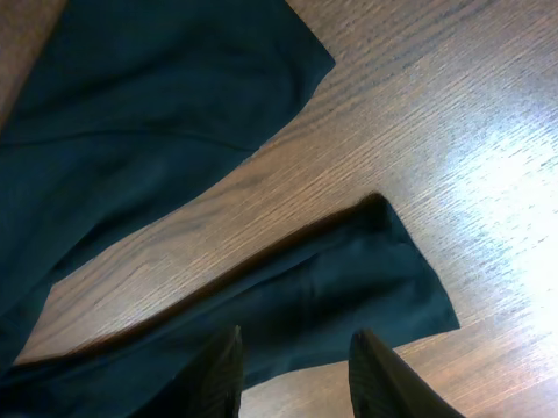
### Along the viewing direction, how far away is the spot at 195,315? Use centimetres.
28.5 centimetres

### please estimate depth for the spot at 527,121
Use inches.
8.5 inches

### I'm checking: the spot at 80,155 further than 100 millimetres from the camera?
Yes

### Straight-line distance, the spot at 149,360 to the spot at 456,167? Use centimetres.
27.1 centimetres

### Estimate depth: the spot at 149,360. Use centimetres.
30.6 centimetres

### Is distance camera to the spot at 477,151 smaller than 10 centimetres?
No

